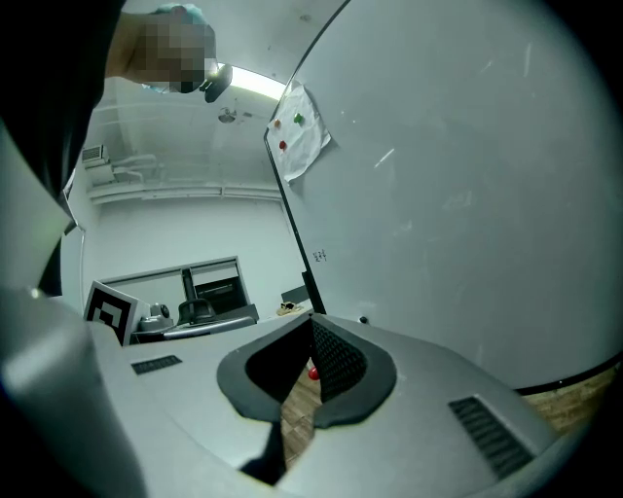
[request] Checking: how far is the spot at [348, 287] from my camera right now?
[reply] 11.9 in.
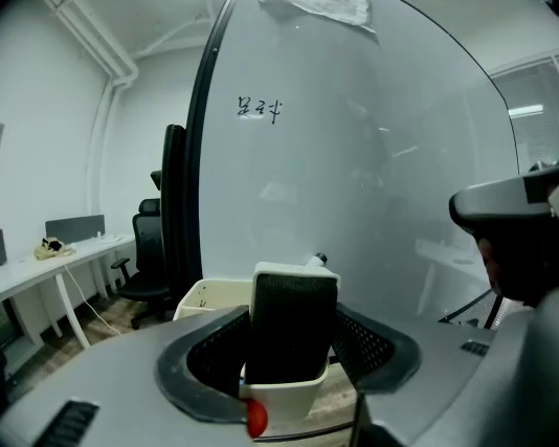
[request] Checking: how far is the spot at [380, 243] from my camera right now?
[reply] 7.1 in.
